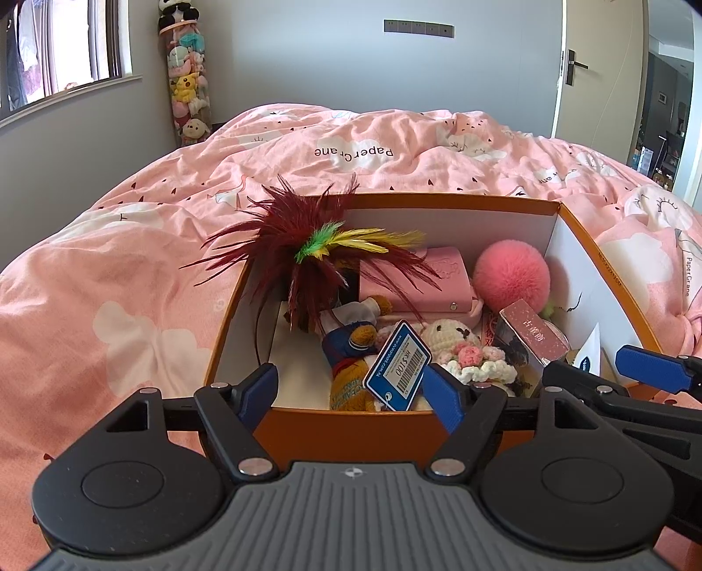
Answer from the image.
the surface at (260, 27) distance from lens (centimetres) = 153.3
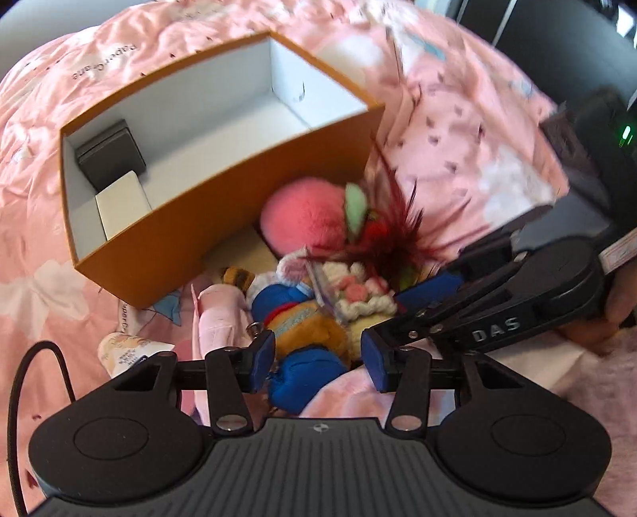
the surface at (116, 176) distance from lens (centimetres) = 30.3
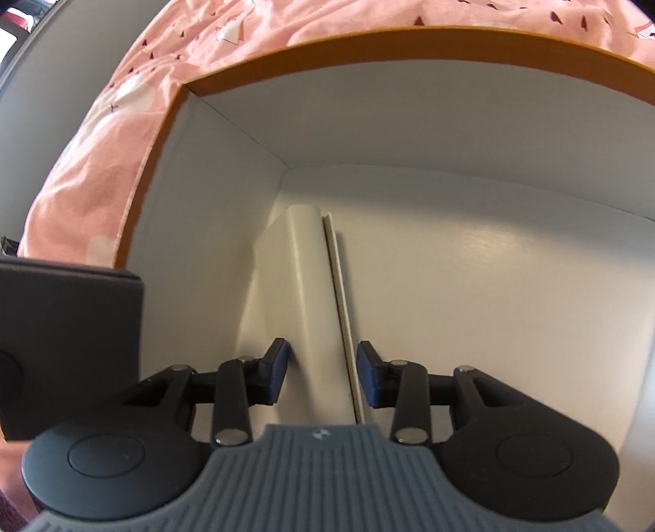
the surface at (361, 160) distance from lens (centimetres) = 19.7
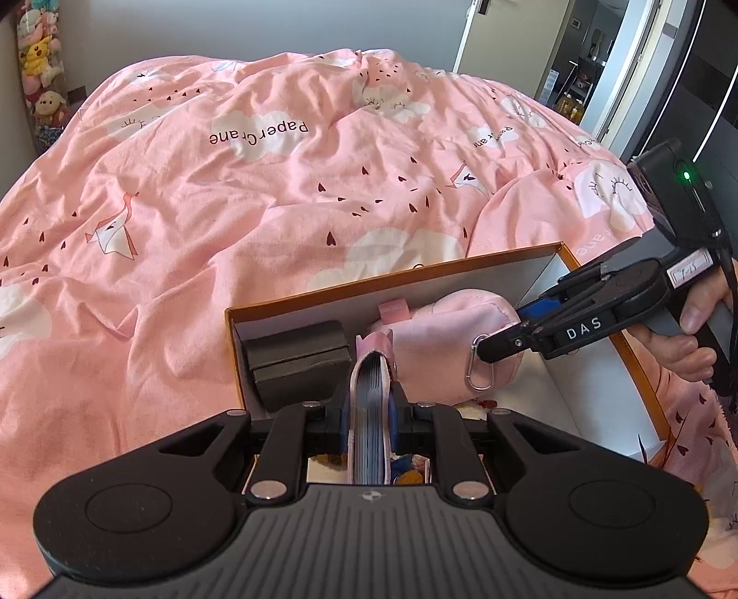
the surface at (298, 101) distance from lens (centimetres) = 54.8
